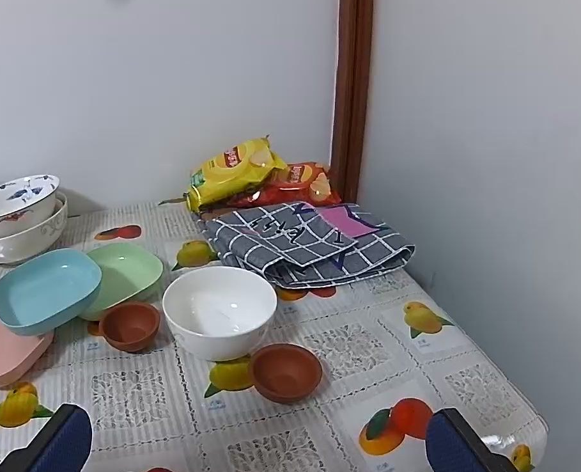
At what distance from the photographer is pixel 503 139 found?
0.507 metres

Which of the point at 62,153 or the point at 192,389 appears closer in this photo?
the point at 192,389

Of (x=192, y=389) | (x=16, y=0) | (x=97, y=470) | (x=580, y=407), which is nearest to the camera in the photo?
(x=97, y=470)

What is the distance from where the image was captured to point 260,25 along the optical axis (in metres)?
0.709

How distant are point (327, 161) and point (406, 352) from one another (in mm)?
582

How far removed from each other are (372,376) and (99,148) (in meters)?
0.627

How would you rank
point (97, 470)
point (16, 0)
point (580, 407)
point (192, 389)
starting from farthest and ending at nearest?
point (16, 0), point (580, 407), point (192, 389), point (97, 470)

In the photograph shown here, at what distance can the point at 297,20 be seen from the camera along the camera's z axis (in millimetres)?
734

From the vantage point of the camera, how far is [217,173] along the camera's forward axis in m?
0.685

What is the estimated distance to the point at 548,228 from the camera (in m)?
0.456

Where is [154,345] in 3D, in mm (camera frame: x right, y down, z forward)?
(-154, 122, 418)

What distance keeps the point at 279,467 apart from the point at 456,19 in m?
0.667

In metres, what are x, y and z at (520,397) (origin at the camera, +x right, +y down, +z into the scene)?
(0.277, 0.177, 0.380)

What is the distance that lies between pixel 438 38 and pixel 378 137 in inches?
10.53

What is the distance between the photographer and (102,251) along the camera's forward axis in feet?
1.764

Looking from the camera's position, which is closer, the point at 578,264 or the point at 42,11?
the point at 578,264

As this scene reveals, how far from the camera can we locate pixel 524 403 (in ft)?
1.218

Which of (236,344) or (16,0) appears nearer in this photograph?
(236,344)

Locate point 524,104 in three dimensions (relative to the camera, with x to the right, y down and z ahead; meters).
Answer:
(0.325, -0.194, 0.459)

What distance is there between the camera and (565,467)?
1.315 feet

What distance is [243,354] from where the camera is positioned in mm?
387

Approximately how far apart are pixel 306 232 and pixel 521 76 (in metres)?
0.404

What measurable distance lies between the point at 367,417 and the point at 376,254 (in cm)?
26.3
